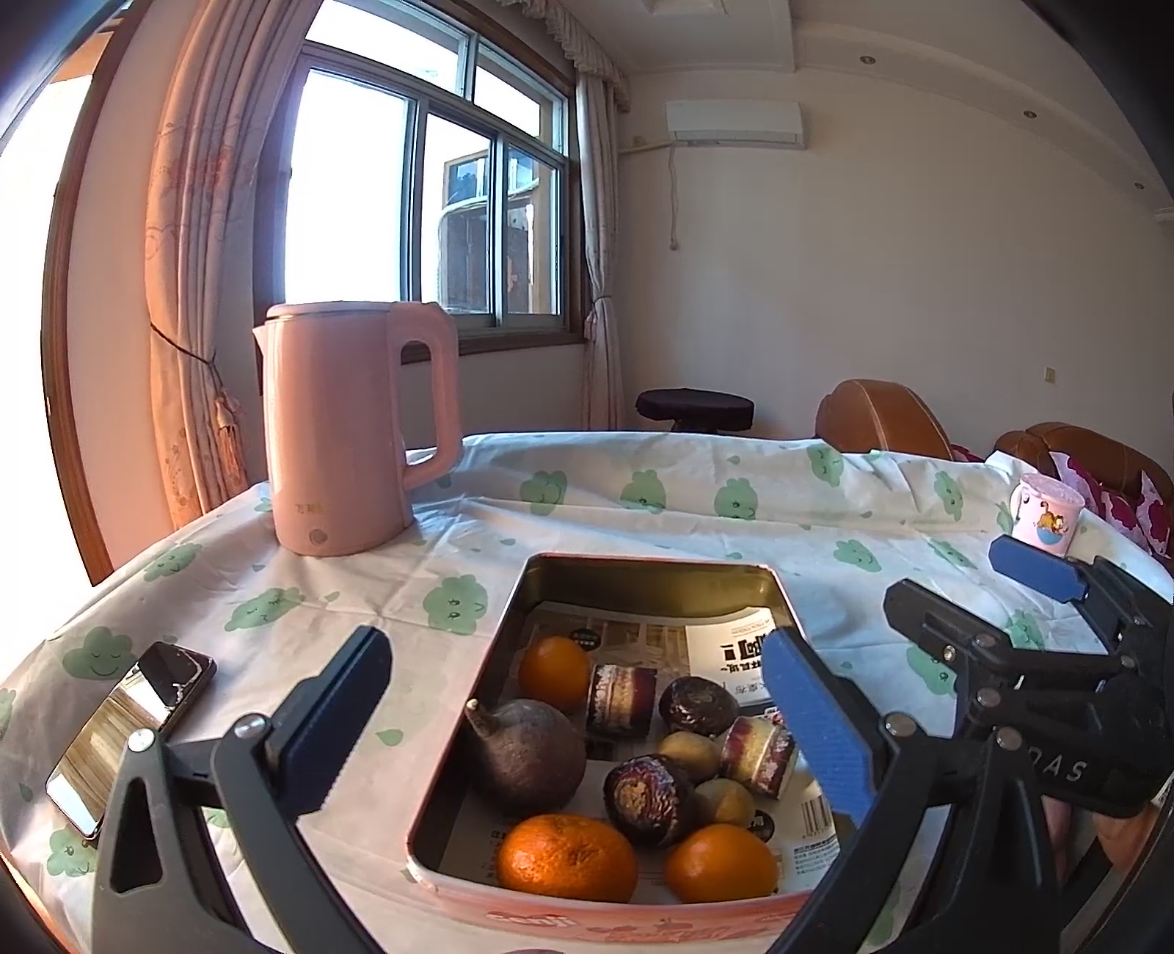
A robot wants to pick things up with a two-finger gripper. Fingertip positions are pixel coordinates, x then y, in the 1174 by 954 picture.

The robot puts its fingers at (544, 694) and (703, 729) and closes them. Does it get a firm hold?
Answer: No

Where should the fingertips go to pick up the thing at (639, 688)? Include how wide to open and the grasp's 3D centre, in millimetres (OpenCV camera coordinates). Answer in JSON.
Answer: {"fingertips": [[574, 707], [668, 724]], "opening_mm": 46, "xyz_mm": [22, 100, 194]}

